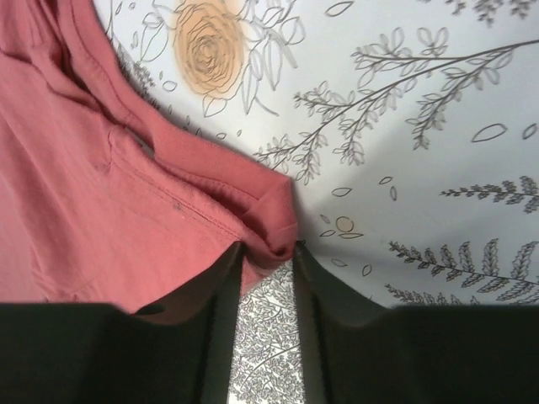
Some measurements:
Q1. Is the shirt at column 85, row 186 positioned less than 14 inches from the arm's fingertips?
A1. Yes

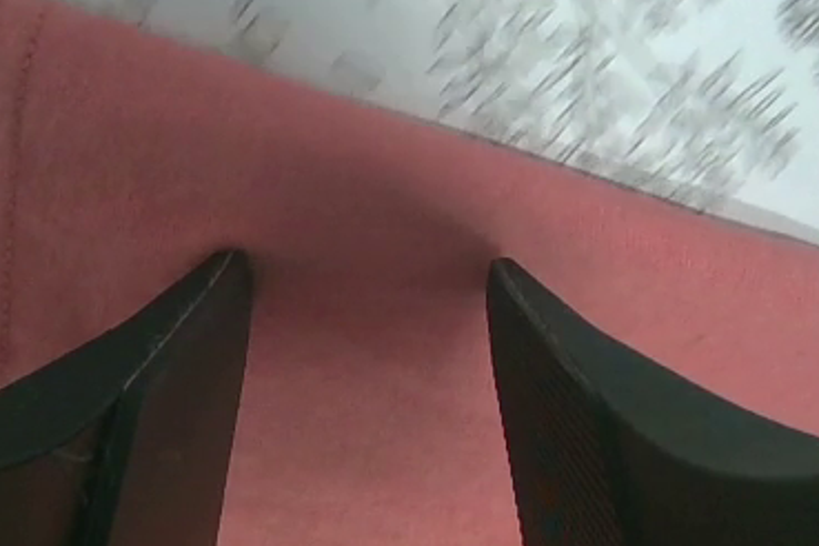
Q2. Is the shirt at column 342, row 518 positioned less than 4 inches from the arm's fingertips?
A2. Yes

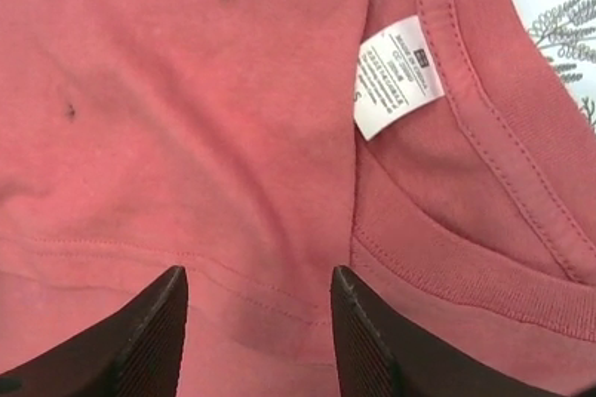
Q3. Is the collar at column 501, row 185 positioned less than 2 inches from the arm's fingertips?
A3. No

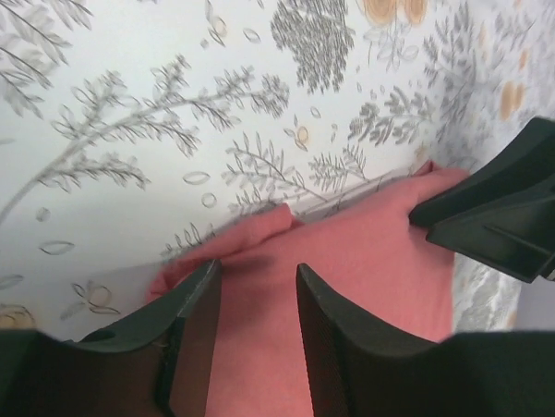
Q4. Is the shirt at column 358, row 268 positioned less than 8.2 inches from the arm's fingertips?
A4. Yes

